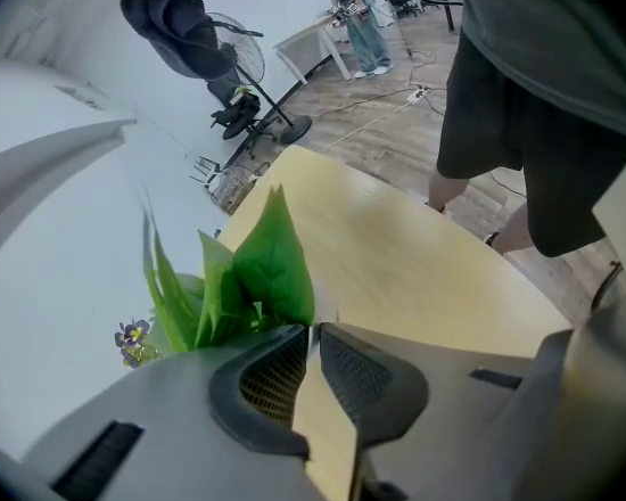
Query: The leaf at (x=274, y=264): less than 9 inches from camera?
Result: Yep
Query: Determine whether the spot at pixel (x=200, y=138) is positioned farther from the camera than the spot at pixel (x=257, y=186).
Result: Yep
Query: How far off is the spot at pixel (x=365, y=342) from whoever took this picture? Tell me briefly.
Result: The camera is 3.1 inches from the spot at pixel (x=365, y=342).
